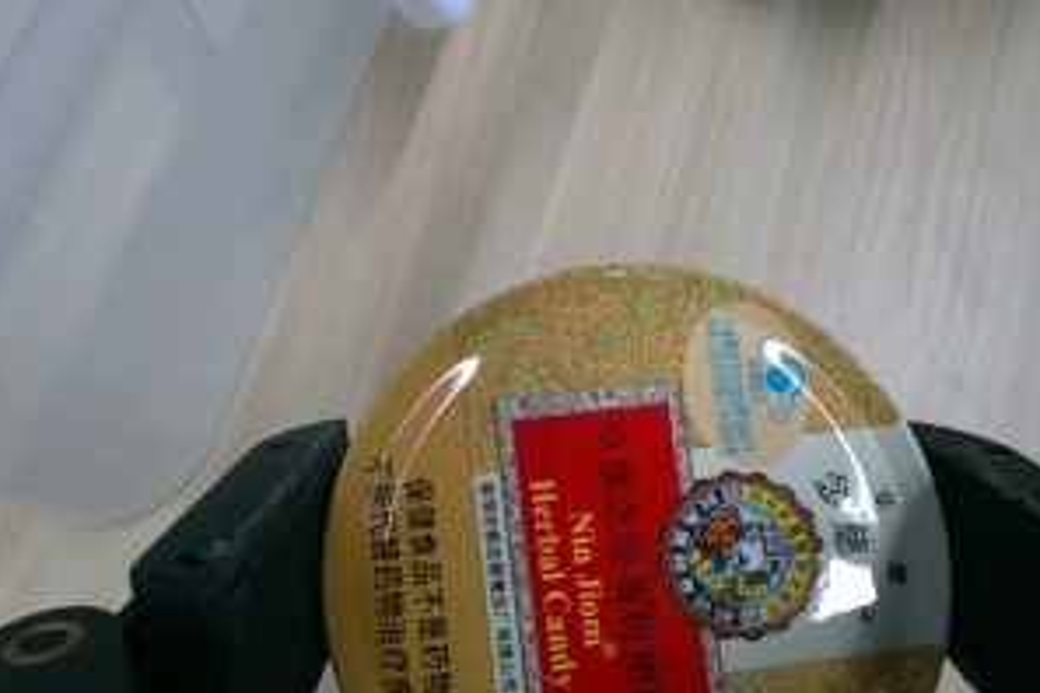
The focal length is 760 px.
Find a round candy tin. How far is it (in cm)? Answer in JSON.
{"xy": [635, 568], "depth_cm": 8.1}
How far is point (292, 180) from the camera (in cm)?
20.8
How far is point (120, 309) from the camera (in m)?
0.170
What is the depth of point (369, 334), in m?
0.198
